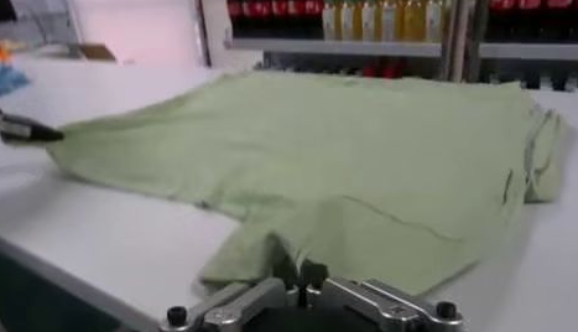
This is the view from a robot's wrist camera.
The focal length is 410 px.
Question: Tell me how far into the scene the fabric at (345, 148) sits, measured from the camera.
Answer: 475 millimeters.

Question: Need depth of pixel (146, 98) from the camera.
Answer: 771 millimeters.

Question: Is pixel (45, 109) less than 400 millimeters out from the lens? (Y/N)
Answer: N.

Question: Report the depth value at pixel (196, 179).
Answer: 434 millimeters.

